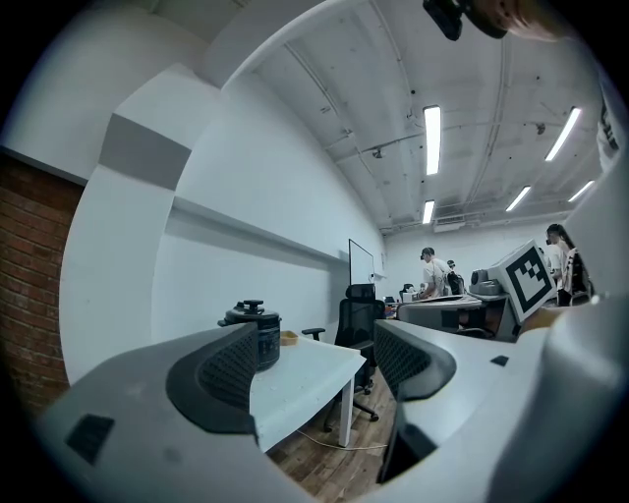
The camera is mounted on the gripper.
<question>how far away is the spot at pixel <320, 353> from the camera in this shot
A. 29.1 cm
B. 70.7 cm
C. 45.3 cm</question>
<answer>B</answer>
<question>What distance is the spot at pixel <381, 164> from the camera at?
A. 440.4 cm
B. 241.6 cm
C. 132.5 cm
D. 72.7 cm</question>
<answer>B</answer>
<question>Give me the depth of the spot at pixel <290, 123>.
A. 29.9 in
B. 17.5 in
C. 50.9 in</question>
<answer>C</answer>
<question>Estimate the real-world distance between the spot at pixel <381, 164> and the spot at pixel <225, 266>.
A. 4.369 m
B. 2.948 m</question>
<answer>B</answer>
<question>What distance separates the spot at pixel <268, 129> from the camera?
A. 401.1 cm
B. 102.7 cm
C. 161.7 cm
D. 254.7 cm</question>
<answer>B</answer>
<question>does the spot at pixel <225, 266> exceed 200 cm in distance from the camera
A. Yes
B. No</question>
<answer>B</answer>
